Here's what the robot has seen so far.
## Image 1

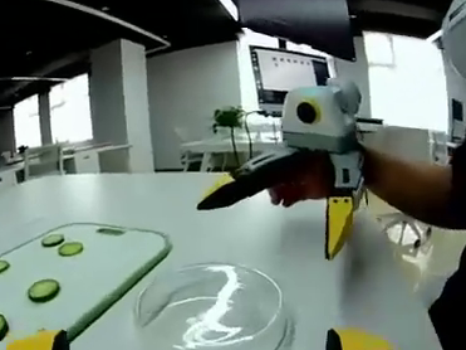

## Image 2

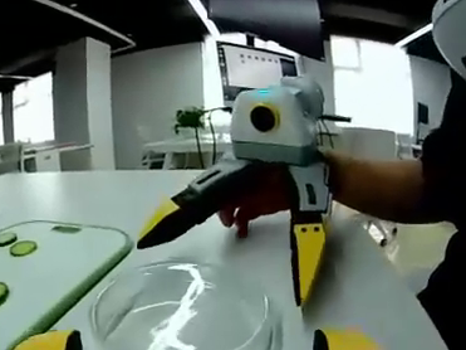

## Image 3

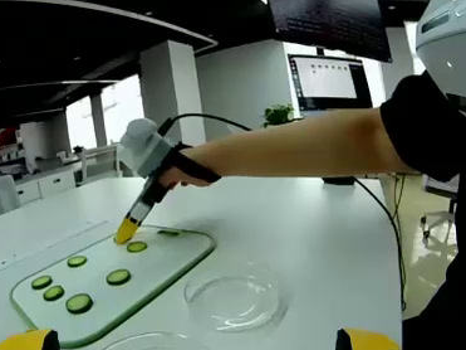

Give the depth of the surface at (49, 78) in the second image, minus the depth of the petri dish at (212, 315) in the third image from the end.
4.08 metres
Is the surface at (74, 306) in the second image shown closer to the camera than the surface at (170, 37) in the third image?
yes
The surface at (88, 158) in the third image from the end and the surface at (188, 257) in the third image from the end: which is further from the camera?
the surface at (88, 158) in the third image from the end
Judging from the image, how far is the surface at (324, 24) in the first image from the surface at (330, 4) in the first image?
roughly 0.14 metres
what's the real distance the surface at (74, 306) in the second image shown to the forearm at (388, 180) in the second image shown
roughly 0.36 metres
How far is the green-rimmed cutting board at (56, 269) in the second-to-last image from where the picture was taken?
roughly 0.18 metres
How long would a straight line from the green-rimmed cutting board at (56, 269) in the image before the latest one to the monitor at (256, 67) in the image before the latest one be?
roughly 0.90 metres
